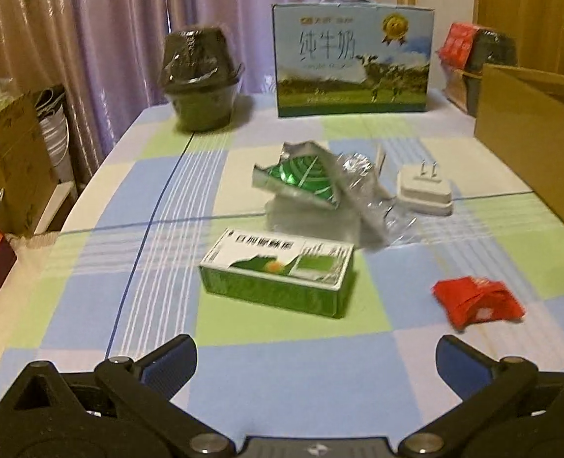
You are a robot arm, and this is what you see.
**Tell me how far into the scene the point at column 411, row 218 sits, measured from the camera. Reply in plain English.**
Somewhere near 36.6 cm.

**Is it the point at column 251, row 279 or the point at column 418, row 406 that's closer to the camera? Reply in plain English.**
The point at column 418, row 406 is nearer the lens.

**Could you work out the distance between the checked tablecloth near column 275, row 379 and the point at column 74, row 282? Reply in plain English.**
Around 22.6 cm, point to point.

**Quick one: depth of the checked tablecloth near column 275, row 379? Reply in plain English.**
It's 23.0 cm away.

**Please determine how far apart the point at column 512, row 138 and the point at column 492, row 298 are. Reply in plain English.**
My estimate is 30.3 cm.

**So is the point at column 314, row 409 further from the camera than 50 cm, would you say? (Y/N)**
N.

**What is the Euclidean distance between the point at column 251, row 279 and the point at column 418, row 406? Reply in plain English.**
Around 14.9 cm.

